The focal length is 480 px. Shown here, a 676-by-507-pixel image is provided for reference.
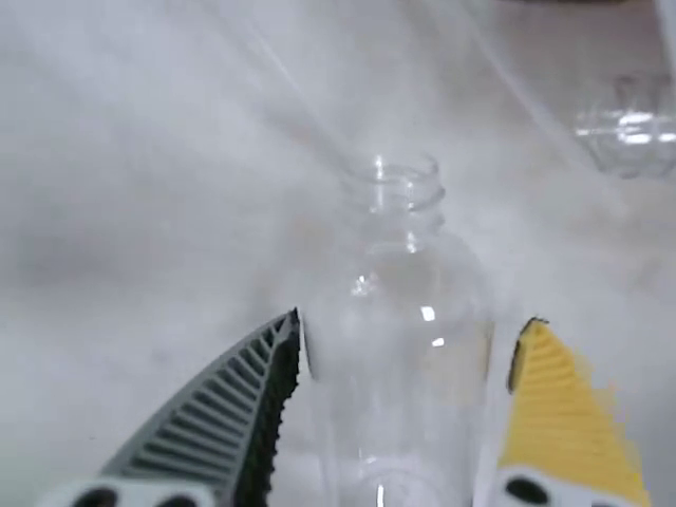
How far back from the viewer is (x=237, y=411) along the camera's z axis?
95 millimetres

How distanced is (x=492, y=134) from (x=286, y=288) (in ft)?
0.217

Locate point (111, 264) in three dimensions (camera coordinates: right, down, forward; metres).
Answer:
(-0.061, 0.003, 0.127)

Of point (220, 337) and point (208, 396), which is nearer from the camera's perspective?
point (208, 396)

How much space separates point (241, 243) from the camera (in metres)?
0.126

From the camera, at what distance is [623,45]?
0.348 ft

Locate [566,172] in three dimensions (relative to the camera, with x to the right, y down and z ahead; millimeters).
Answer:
(57, -20, 119)

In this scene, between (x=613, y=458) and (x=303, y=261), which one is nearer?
(x=613, y=458)

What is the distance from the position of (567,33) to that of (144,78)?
9.5cm

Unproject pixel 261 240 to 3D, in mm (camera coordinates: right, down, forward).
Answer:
(-21, -4, 126)

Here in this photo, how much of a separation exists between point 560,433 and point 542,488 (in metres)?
0.017

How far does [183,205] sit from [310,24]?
0.173ft

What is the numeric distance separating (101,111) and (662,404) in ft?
0.599

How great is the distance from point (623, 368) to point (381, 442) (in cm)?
7.7

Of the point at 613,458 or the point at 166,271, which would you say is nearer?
the point at 613,458

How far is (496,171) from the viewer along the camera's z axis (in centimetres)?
11.9

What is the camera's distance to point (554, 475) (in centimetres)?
7.8

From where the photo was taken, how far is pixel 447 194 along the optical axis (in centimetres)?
12.1

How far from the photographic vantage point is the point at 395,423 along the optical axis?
0.452ft

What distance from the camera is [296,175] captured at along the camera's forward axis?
4.67 inches

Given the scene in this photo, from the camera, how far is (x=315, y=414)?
0.143 metres
